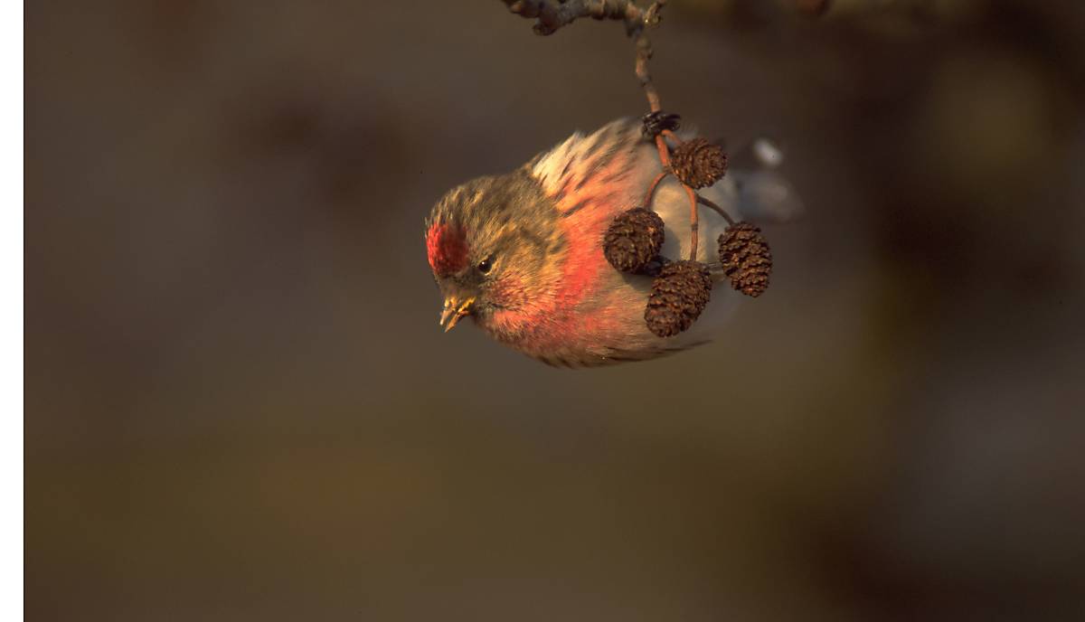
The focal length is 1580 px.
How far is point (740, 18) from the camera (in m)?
0.37
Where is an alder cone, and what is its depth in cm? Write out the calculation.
Position in the image: (677, 297)
Edge pixels: (655, 333), (700, 263)
Apparent size = √((700 − 655)² + (333 − 263)²) = 83 px
Real size ≈ 1.4 cm
Distance = focal length × real size / apparent size = 1580 × 1.4 / 83 = 26.7 cm
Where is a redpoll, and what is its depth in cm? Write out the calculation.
Position in the image: (561, 249)
Edge pixels: (434, 269), (796, 207)
Apparent size = √((796 − 434)² + (269 − 207)²) = 367 px
Real size ≈ 7.2 cm
Distance = focal length × real size / apparent size = 1580 × 7.2 / 367 = 31.0 cm
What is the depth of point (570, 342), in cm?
31.2
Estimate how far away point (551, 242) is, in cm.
31.1
